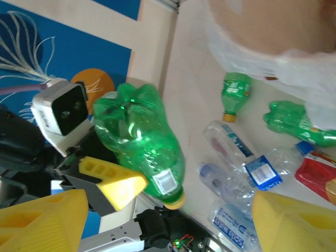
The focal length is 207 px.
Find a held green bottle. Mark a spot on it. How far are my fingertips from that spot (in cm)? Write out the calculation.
Where the fingertips would meet: pixel (169, 199), depth ≈ 9.4 cm
Held green bottle: pixel (144, 142), depth ≈ 16.7 cm
Forward = object depth − fingertip depth = 16.7 − 9.4 = 7.3 cm
Right of the fingertips ≈ -1.9 cm
Down from the fingertips ≈ -2.0 cm
Straight-line distance = √(forward² + right² + down²) = √(7.3² + (-1.9)² + (-2.0)²) = 7.8 cm
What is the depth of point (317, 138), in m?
0.31
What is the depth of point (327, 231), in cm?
6.1
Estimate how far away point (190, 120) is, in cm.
64.0
